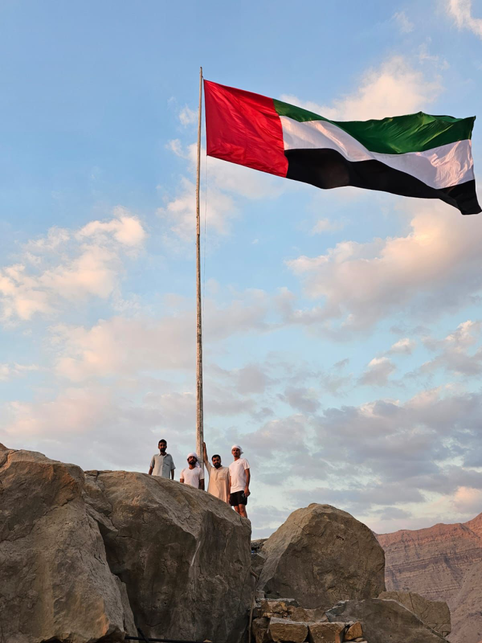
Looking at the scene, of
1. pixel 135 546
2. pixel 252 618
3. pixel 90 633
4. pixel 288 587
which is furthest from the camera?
pixel 288 587

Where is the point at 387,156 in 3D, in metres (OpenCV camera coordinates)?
(4.20, -4.71, 19.19)

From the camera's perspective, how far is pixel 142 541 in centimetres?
893

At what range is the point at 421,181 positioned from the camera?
1903cm

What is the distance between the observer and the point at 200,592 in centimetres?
973

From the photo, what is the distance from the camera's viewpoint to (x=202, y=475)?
1389 cm

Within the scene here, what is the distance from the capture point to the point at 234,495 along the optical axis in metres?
13.8

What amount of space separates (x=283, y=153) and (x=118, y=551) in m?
12.0

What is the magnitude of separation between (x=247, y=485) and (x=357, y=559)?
2.98m

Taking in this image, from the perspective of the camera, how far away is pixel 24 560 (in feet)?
24.6

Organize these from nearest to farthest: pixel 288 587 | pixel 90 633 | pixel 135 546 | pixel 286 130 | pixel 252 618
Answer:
1. pixel 90 633
2. pixel 135 546
3. pixel 252 618
4. pixel 288 587
5. pixel 286 130

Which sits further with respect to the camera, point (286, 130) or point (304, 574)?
point (286, 130)

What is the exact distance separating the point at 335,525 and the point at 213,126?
10.1 meters

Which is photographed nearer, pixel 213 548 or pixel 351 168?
pixel 213 548

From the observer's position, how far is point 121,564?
28.9 ft

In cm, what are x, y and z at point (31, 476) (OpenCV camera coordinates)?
(-248, 183, 791)

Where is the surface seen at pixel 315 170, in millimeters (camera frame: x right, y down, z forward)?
(2016, -4092, 18219)

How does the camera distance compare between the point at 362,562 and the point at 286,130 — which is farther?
the point at 286,130

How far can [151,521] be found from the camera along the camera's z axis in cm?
901

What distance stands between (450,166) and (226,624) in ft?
47.0

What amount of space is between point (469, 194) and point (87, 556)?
15.2 m

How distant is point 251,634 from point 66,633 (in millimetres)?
4236

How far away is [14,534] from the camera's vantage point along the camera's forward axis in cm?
766
